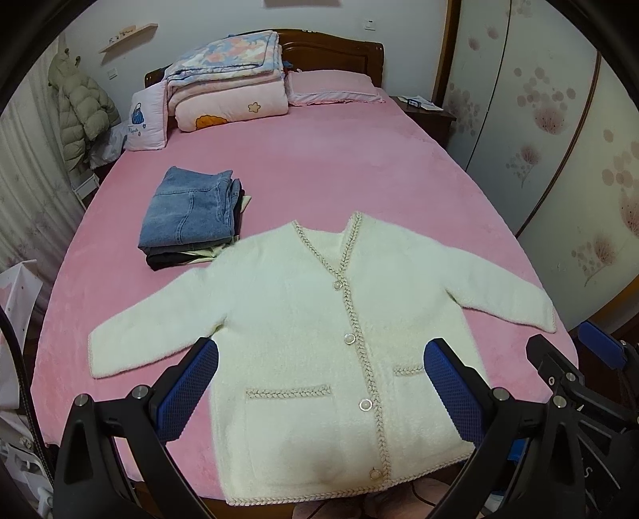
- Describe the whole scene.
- A bedroom is seen from above the foot of a bed covered with a pink sheet, where a cream cardigan is spread out near a small stack of folded clothes. Folded bedding and pillows sit by the wooden headboard, with a green puffer jacket hanging on the left and floral-patterned wardrobe doors on the right. Two black grippers with blue pads reach in from the bottom of the view.
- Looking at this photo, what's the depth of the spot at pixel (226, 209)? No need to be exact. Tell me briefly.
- From where the picture was taken, the spot at pixel (226, 209) is about 59 cm away.
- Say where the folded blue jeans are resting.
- On other folded clothes on the bed
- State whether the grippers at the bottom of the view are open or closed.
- Both grippers are open.
